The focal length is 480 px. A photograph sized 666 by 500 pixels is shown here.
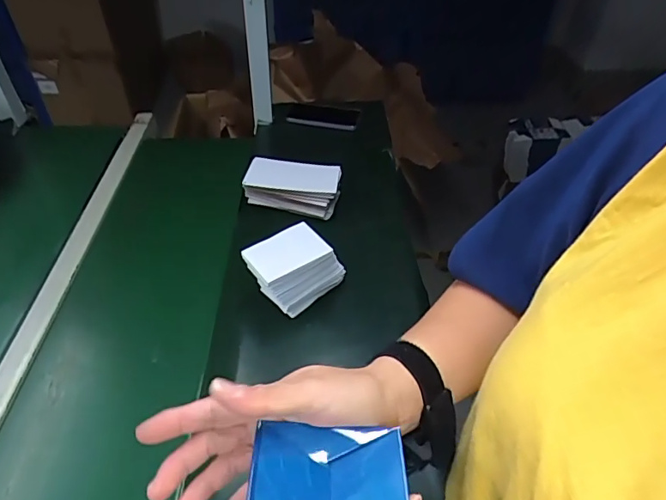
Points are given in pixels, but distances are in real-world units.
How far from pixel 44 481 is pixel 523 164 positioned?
1.514 metres

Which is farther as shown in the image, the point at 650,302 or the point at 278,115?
the point at 278,115

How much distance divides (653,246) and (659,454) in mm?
86

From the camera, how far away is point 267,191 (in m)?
0.810

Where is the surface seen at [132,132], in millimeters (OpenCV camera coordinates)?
(-434, -253, 1002)

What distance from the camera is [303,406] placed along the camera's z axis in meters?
0.259

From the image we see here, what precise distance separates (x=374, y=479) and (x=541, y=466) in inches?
3.25

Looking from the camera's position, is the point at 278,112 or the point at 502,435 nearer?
the point at 502,435

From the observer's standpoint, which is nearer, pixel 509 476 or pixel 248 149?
pixel 509 476

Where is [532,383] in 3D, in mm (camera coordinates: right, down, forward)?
(97, 66, 243)

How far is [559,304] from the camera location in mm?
247

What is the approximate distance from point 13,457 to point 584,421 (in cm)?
60.9

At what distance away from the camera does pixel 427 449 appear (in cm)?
32.7

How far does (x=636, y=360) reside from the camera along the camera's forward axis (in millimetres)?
213

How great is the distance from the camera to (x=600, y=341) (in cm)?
22.7

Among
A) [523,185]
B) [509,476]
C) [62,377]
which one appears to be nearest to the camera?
[509,476]

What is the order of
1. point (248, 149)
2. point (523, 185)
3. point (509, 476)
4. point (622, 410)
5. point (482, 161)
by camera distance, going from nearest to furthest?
point (622, 410)
point (509, 476)
point (523, 185)
point (248, 149)
point (482, 161)

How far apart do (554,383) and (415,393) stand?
0.089 metres

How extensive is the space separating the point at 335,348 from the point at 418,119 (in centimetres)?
102.2

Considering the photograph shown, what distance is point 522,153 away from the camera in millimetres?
1579

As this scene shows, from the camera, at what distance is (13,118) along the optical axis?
0.971 m

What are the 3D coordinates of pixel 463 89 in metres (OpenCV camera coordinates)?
(0.451, -0.558, 1.708)

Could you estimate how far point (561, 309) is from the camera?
244 millimetres
